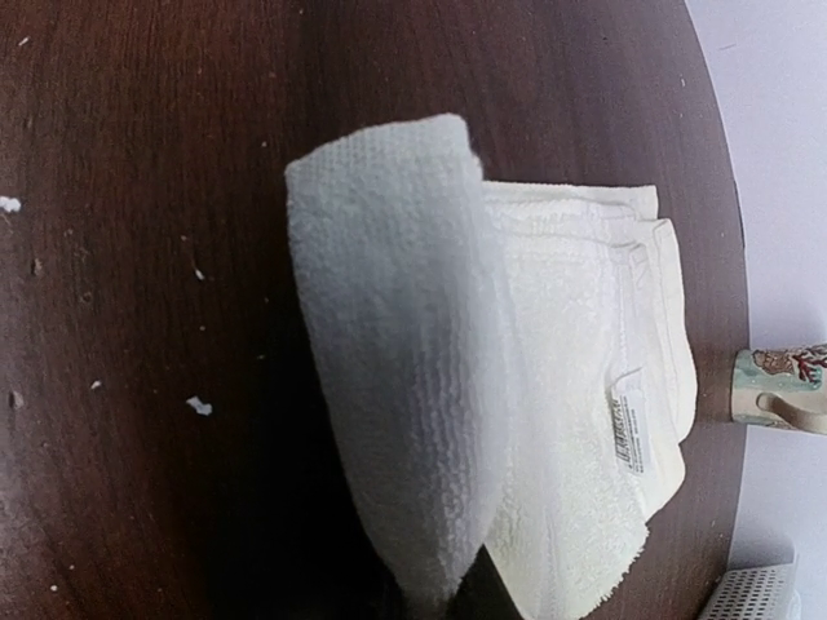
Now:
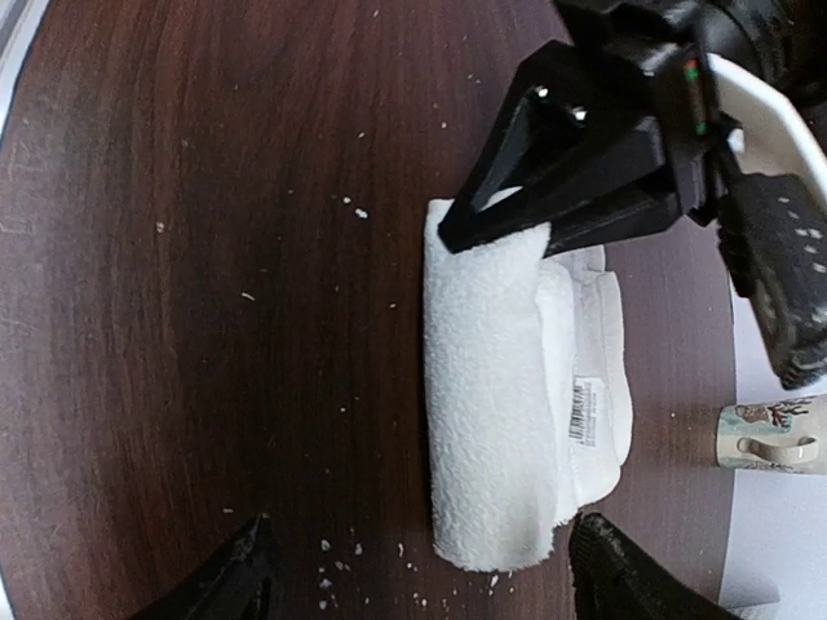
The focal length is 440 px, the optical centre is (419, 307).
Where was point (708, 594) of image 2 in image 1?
[717, 561]
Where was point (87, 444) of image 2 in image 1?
out of view
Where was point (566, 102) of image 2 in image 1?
moved
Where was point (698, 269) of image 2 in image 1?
[708, 185]
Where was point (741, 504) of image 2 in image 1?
[753, 456]
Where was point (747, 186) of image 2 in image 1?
moved
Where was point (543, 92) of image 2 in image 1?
moved
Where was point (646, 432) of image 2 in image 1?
hidden
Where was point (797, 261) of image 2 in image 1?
moved
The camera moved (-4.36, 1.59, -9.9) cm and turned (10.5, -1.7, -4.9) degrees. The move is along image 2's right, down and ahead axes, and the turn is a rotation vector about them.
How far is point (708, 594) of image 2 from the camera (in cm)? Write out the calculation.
In image 1: (717, 561)
Lens distortion: too large to triangulate
Depth by eye ≈ 40.9 cm
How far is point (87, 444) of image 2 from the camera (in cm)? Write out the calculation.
In image 1: out of view, so can't triangulate
Depth by eye ≈ 9.0 cm
